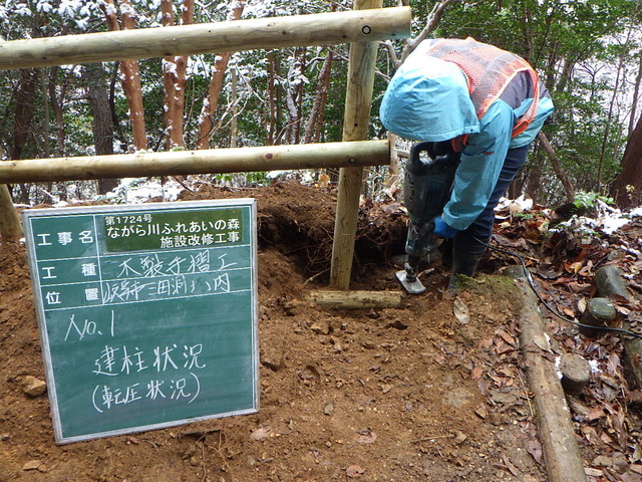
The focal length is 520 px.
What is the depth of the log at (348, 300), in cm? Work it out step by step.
Edge pixels: (305, 299), (402, 300)
Actual span ≈ 40.7 cm
Span in the image = √((402 - 305)² + (300 - 299)²) = 97 px
Distance from the camera = focal length × actual span / span in the image = 520 × 40.7 / 97 = 218.2 cm
